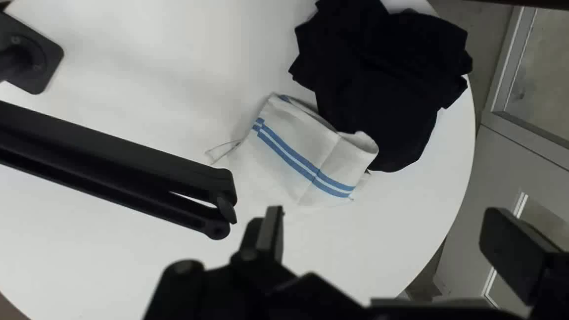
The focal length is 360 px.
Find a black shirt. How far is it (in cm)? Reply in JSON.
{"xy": [381, 79], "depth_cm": 54.2}
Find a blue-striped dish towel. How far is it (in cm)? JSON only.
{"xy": [307, 154], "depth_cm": 56.6}
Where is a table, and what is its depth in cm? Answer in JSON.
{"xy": [168, 74], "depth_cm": 53.3}
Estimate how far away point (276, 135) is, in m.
0.544
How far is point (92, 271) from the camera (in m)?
0.640
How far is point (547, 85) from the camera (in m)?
1.422
